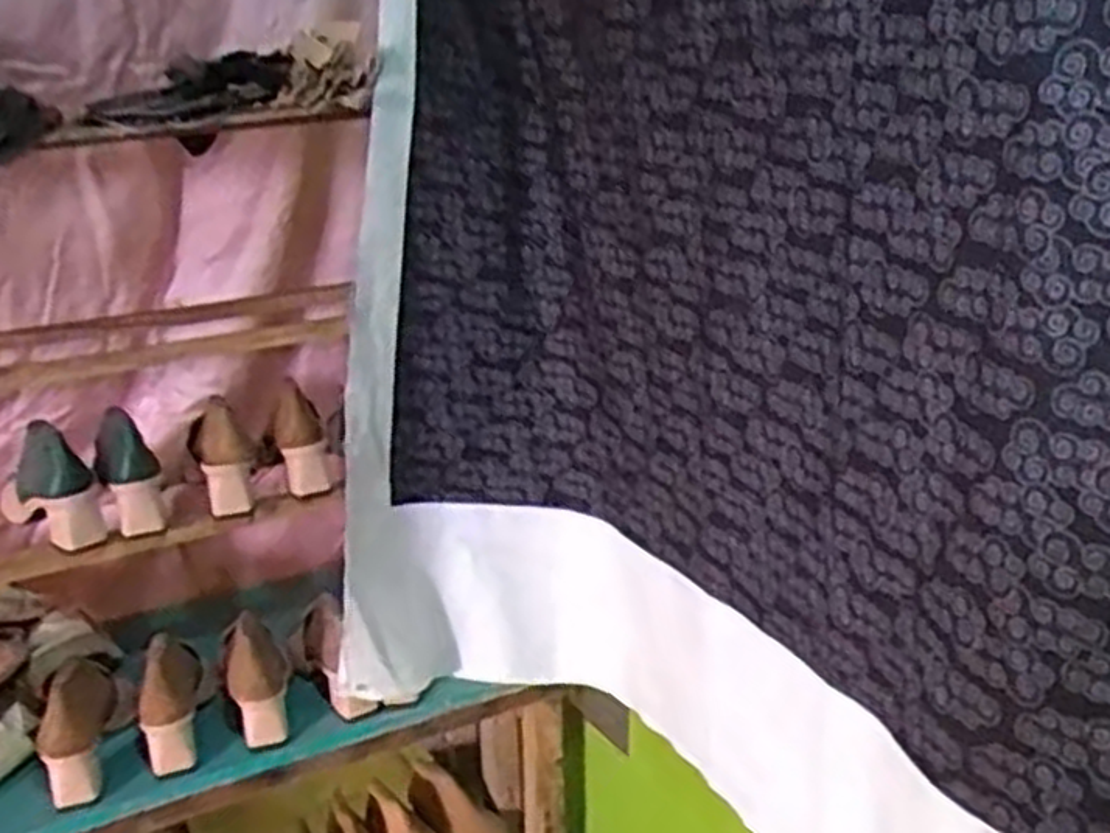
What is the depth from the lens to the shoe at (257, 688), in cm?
125.4
